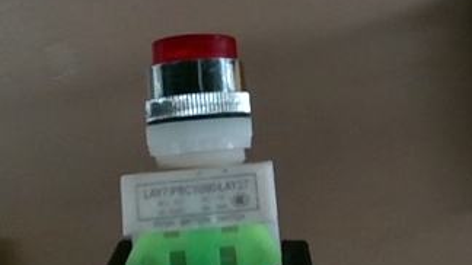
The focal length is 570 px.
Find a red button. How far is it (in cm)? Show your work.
Pixel: (201, 45)
Endpoints: (154, 50), (237, 44)
Span in pixels = sqrt((237 - 154)^2 + (50 - 44)^2) = 83 px
Actual span ≈ 2.2 cm
Depth = focal length * actual span / span in pixels = 570 * 2.2 / 83 = 15.1 cm
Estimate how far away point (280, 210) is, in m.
0.472
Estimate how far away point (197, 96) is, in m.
0.143
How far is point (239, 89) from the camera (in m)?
0.150
